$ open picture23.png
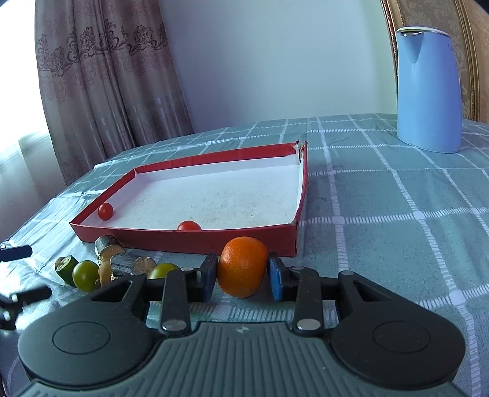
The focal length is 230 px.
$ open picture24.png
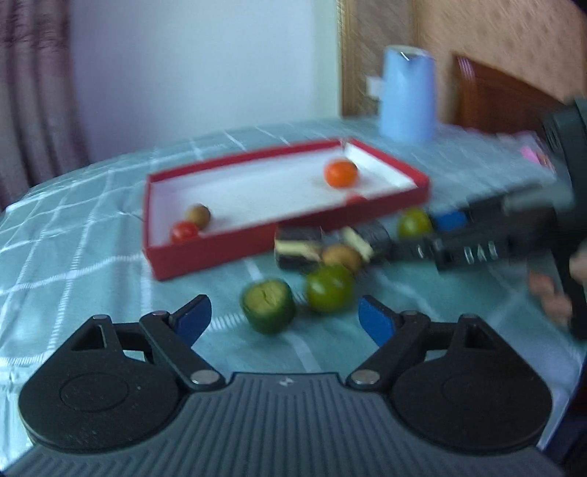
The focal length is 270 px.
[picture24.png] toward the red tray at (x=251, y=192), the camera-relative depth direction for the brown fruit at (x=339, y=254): farther
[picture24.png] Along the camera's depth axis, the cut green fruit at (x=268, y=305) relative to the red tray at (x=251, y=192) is closer.
